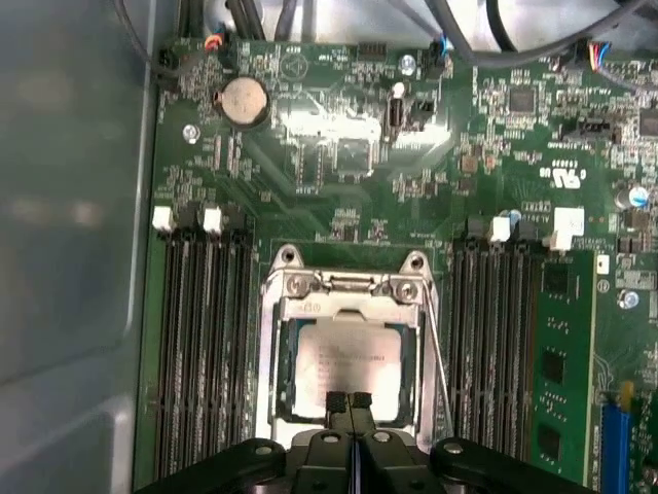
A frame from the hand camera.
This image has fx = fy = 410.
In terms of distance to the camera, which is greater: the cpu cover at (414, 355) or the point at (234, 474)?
the cpu cover at (414, 355)
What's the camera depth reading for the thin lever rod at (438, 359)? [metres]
approx. 0.174 m
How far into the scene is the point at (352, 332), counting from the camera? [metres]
approx. 0.169 m
